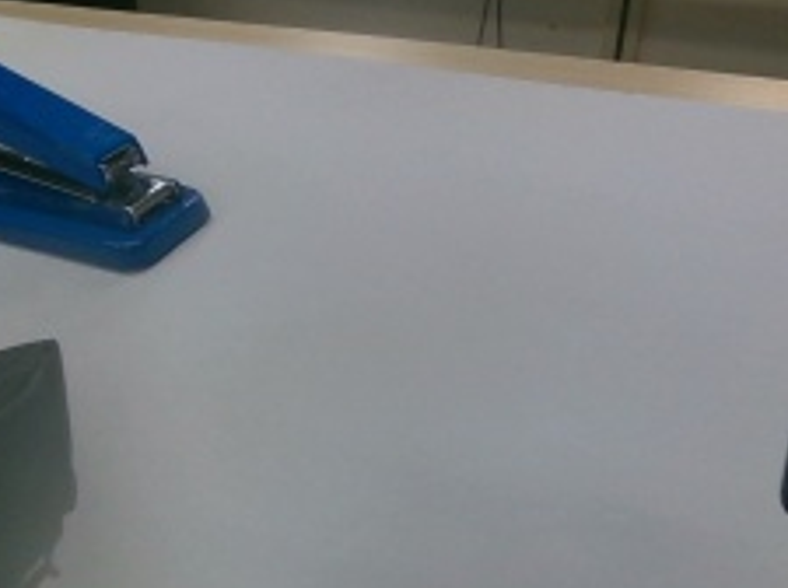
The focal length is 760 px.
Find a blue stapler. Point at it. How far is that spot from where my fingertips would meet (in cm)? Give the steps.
Where the fingertips would meet: at (416, 361), depth ≈ 11.2 cm
Blue stapler: at (29, 176), depth ≈ 29.0 cm
Ahead = object depth - fingertip depth = 29.0 - 11.2 = 17.8 cm
Right of the fingertips ≈ -13.3 cm
Down from the fingertips ≈ -6.0 cm
Straight-line distance = √(ahead² + right² + down²) = √(17.8² + (-13.3)² + (-6.0)²) = 23.0 cm
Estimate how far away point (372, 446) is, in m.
0.204
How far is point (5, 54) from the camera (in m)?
0.477
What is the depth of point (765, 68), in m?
1.328
